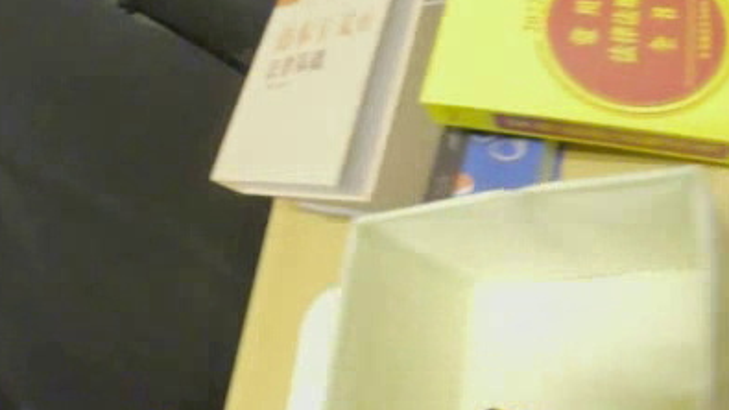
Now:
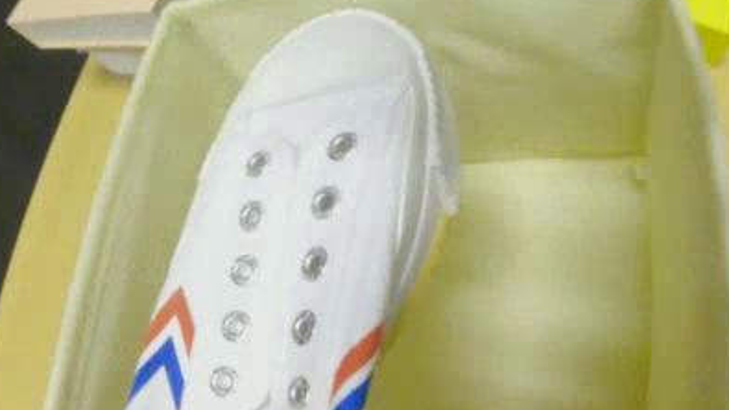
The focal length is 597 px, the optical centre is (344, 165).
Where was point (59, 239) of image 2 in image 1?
[280, 335]
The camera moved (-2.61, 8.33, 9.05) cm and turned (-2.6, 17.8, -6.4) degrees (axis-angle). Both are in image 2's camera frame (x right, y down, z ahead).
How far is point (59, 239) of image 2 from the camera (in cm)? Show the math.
In image 1: (280, 335)
Lens distortion: too large to triangulate
Depth by eye ~ 43.4 cm
